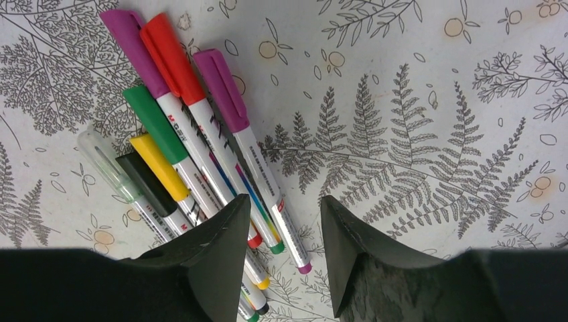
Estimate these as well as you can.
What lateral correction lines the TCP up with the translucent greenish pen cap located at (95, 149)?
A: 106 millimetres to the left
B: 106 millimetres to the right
A
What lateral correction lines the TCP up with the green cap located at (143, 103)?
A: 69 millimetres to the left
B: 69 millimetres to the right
A
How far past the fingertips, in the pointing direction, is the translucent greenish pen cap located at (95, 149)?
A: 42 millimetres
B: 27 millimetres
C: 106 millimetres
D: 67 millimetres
B
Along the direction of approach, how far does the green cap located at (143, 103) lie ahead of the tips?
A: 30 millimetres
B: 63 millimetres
A
